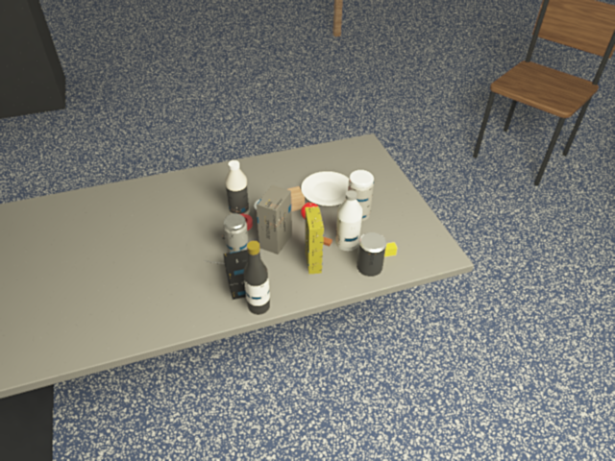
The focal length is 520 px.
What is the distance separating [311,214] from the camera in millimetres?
1387

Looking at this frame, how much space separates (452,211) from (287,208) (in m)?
1.474

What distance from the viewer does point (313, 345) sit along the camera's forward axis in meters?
2.120

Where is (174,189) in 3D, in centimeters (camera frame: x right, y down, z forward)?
(-44.5, -13.6, 173.7)

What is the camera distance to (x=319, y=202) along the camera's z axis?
5.495 feet

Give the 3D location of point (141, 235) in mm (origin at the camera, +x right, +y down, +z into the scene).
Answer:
(-503, 16, 1578)

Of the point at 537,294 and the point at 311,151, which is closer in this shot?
the point at 311,151

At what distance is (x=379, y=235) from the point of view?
142.7 cm

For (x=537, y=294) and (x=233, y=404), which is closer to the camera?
(x=233, y=404)

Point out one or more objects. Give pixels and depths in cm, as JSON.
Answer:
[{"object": "bottle", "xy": [257, 280], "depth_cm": 127.3}, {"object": "box", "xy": [313, 240], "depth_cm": 137.7}]

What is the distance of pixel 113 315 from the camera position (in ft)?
4.473

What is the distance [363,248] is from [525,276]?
4.338ft

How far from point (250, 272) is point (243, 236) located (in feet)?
0.716

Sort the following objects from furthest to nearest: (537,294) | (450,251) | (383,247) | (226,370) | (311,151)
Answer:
(537,294), (226,370), (311,151), (450,251), (383,247)

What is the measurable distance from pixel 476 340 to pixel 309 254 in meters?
1.076

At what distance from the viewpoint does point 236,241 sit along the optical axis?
1.461 metres

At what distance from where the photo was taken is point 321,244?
139.1 cm

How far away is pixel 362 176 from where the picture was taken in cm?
155.2
